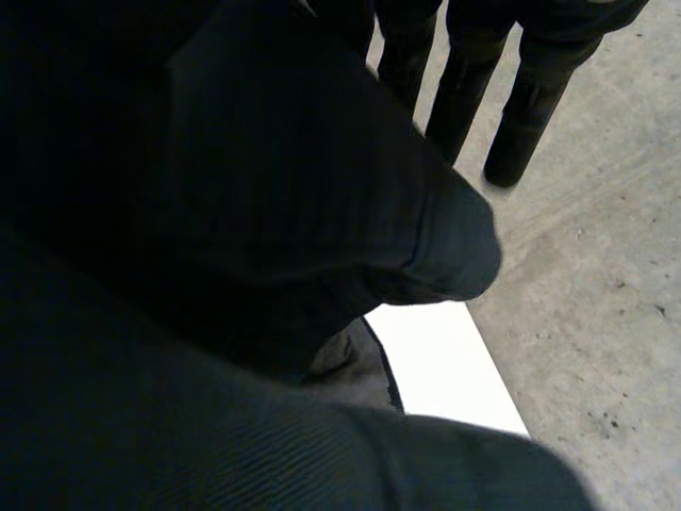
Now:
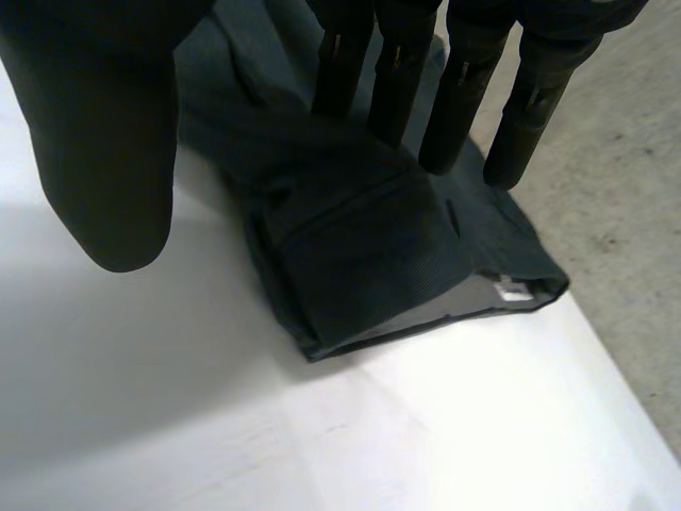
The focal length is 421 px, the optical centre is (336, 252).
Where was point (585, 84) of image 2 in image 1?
[580, 216]
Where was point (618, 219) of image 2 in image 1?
[623, 395]
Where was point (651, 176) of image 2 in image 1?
[666, 342]
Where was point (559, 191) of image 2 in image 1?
[545, 342]
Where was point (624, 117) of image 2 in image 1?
[627, 262]
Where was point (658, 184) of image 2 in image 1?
[676, 356]
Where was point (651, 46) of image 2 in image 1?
[658, 182]
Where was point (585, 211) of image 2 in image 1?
[579, 375]
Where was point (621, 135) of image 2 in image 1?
[625, 284]
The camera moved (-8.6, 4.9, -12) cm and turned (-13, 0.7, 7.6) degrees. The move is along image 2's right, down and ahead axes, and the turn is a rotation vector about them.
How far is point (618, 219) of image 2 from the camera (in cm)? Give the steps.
Match in image 1: (623, 395)
Lens distortion: small
With the camera's turn undone = (623, 395) rotated by (13, -0.7, -7.6) degrees = (614, 258)
Shift in y = 258 - 219 = 39 px
Pixels from centre = 258 - 252 = 6 px
Depth = (focal length * move down - pixels from centre * move ahead) / shift = (421 * 4.9 - 6 * (-12)) / 39 = (2062.9 - (-72)) / 39 = 2134.9 / 39 = 54.7 cm
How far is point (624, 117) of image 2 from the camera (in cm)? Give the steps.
Match in image 1: (627, 262)
Lens distortion: small
With the camera's turn undone = (627, 262) rotated by (13, -0.7, -7.6) degrees = (621, 126)
Shift in y = 126 - 117 = 9 px, too small to triangulate
Depth: about 53.4 cm
